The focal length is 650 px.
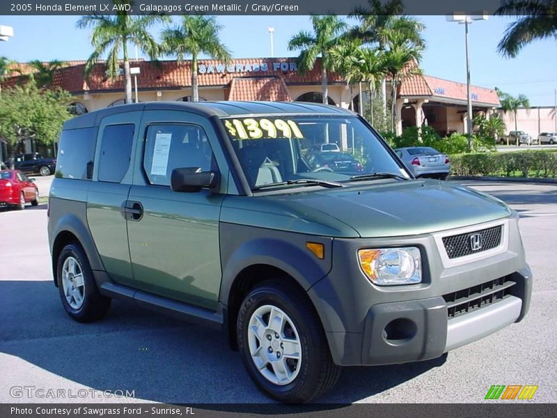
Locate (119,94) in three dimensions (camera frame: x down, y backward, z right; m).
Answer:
(-8.06, -45.53, -11.19)

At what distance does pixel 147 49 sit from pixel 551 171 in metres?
26.0

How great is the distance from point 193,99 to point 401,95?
14.2 m

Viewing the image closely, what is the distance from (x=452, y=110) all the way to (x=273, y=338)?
194ft

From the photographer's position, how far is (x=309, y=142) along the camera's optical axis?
5.30 meters

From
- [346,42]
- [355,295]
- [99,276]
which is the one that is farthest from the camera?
[346,42]

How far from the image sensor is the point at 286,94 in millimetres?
42594

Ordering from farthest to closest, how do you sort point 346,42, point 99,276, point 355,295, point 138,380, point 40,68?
point 40,68, point 346,42, point 99,276, point 138,380, point 355,295

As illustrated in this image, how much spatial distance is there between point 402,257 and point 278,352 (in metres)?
1.10

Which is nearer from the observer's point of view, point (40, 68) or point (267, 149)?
point (267, 149)

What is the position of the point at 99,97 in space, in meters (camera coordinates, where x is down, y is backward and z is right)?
(-7.93, -46.22, -12.80)

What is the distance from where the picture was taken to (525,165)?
24.8 m

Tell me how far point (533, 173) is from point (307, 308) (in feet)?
75.1

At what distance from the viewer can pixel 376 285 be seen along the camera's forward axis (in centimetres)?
393

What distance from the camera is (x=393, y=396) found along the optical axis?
443 centimetres

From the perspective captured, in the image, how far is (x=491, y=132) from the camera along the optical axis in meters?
47.7

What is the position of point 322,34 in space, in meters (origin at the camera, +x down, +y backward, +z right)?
(-11.17, -41.44, 2.79)

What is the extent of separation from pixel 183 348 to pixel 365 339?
2351 millimetres

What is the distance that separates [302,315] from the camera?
4109 mm

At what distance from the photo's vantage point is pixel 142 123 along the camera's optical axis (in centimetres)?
581

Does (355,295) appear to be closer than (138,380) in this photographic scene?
Yes

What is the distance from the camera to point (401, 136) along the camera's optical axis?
116 ft

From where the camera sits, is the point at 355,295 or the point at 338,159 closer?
the point at 355,295
